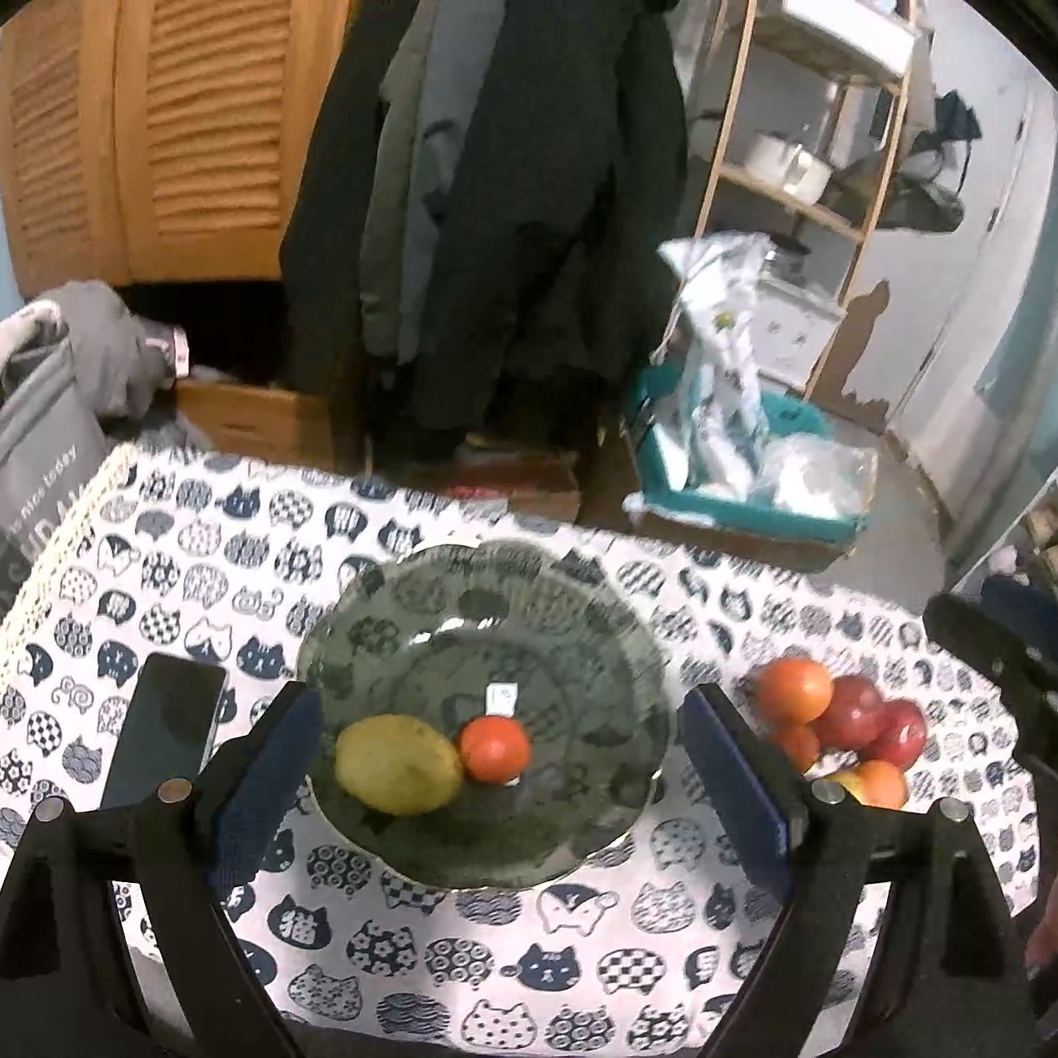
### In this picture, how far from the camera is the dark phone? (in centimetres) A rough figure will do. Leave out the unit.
28

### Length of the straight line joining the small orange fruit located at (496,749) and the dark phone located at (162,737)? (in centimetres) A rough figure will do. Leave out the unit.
24

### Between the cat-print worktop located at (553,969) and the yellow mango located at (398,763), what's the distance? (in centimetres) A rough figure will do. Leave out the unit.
17

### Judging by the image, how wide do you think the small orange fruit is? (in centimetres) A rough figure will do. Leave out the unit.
5

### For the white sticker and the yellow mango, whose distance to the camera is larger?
white sticker

